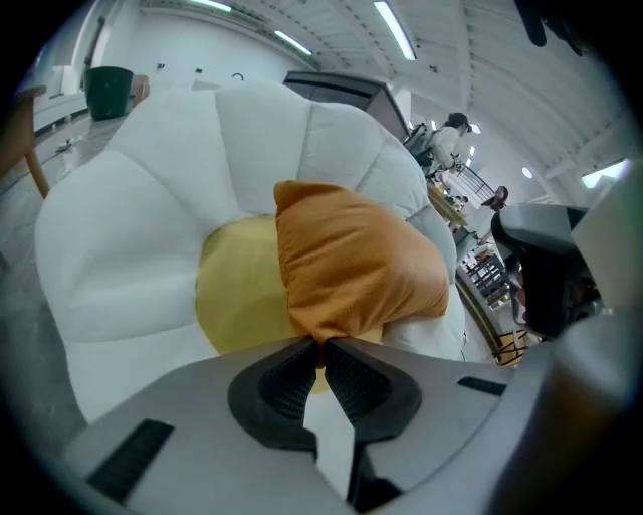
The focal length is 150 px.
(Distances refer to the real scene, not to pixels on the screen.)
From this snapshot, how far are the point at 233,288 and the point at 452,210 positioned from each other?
223.6 centimetres

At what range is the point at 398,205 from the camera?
0.389 m

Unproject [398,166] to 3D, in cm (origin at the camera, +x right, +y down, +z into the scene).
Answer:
(23.1, -27.2, 37.8)

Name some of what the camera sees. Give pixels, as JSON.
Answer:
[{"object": "cushion", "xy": [351, 258]}]

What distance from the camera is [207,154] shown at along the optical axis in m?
0.180

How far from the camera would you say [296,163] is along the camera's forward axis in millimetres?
325

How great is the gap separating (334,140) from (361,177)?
121 mm

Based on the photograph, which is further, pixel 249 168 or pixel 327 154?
pixel 327 154

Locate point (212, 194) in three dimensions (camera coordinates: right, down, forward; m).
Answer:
(-0.169, -0.102, 0.201)

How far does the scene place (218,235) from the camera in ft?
0.708

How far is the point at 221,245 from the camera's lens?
207mm

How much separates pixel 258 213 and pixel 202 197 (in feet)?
0.462

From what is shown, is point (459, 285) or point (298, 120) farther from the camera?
point (459, 285)

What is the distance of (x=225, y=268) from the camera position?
194 millimetres

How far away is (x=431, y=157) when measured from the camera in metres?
1.220

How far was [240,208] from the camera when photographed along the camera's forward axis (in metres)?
0.286

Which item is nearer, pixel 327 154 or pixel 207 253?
pixel 207 253

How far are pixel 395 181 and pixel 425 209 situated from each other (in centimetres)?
14.3
